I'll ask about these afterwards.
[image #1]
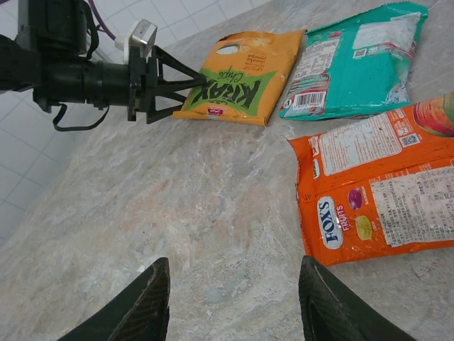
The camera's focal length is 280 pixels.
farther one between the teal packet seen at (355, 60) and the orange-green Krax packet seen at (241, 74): orange-green Krax packet
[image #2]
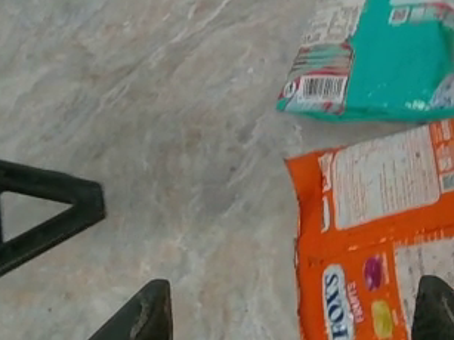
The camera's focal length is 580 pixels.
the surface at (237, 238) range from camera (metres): 0.390
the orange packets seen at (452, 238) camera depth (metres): 0.281
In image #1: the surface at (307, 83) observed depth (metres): 0.311
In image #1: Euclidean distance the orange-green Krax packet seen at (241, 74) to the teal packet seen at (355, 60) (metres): 0.156
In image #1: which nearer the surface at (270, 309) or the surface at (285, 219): surface at (270, 309)
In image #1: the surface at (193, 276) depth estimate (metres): 0.283
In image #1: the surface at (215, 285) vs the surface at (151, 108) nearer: surface at (215, 285)
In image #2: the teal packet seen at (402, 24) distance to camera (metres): 0.355
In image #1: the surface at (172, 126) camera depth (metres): 0.471
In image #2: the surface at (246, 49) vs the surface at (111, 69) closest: surface at (246, 49)
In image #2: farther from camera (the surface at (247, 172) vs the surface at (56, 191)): surface at (247, 172)
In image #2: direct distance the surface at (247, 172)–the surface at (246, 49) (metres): 0.119
